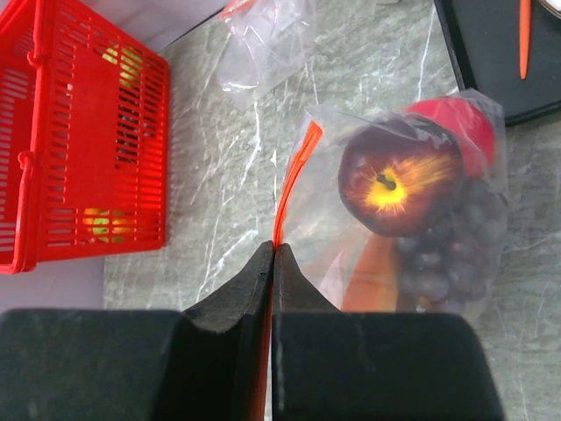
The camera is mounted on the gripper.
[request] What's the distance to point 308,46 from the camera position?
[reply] 0.492 meters
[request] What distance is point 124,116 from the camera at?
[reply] 0.593 meters
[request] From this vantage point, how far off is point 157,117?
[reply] 0.657 meters
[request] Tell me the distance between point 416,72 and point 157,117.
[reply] 0.478 meters
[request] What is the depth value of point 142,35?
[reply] 0.705 meters
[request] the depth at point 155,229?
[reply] 0.634 meters
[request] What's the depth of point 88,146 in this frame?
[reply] 0.532 meters
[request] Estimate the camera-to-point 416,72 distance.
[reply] 0.394 meters
